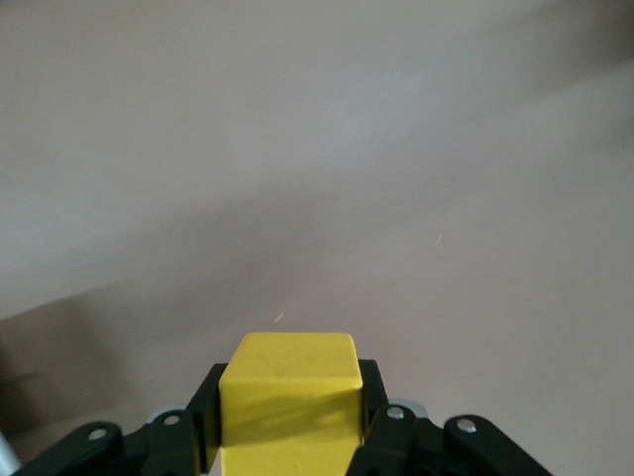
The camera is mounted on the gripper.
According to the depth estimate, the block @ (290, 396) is 5.2 inches from the camera.
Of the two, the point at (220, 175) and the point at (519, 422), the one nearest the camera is the point at (220, 175).
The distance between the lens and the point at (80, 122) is 18.6 inches.
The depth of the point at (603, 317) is 21.5 inches.
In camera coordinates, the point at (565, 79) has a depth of 18.6 inches.
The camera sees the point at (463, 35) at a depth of 18.0 inches.
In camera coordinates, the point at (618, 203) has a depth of 20.0 inches.
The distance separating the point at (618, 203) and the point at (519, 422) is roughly 13.8 inches.
